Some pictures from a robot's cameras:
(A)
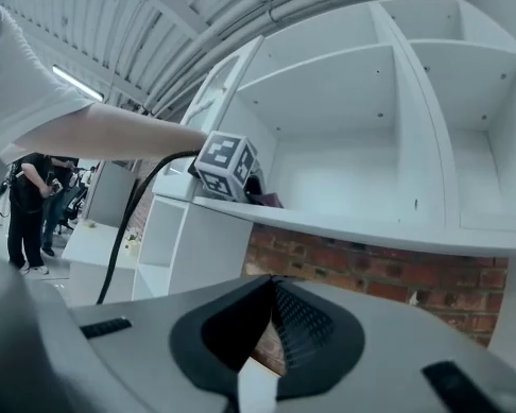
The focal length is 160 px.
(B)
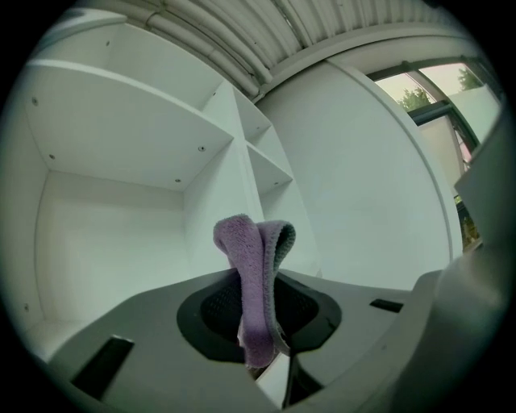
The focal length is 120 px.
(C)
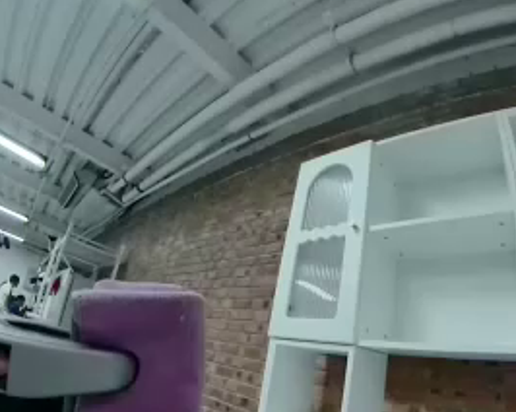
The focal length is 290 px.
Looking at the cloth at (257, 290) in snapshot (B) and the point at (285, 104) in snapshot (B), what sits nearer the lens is the cloth at (257, 290) in snapshot (B).
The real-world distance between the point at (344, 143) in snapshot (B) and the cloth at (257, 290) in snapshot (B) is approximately 894 mm.
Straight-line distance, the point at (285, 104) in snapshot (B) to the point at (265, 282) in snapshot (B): 1258 mm.
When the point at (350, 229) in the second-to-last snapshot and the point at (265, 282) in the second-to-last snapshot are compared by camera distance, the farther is the point at (350, 229) in the second-to-last snapshot.
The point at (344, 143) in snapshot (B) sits 621 mm from the camera.
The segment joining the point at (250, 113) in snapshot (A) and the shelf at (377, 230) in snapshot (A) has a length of 453 mm.
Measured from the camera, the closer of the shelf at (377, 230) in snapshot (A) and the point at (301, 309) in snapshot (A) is the point at (301, 309) in snapshot (A).
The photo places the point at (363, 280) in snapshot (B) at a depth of 498 mm.
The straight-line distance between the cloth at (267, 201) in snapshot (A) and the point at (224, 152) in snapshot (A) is 164 mm.
